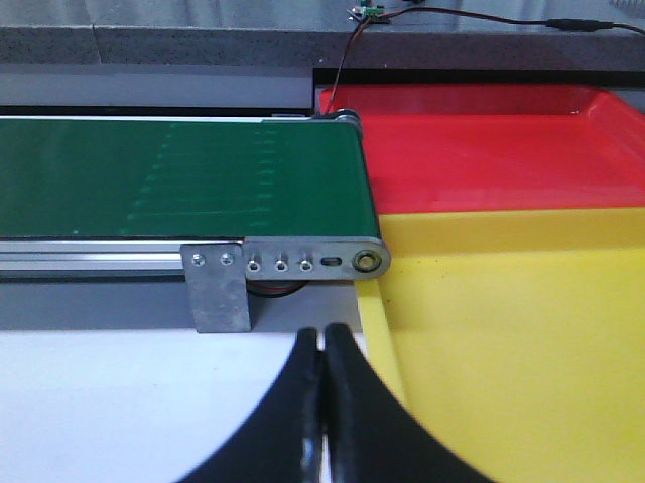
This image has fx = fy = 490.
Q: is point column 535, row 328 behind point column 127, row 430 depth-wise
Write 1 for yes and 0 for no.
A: 1
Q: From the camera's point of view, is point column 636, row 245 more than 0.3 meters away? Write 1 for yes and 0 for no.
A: 1
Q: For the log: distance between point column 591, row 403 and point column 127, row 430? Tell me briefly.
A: Between point column 591, row 403 and point column 127, row 430, the distance is 0.243 meters.
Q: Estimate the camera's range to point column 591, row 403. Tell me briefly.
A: Looking through the camera, point column 591, row 403 is about 0.268 meters away.
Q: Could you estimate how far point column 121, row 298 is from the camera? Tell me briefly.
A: In camera coordinates, point column 121, row 298 has a depth of 0.327 meters.
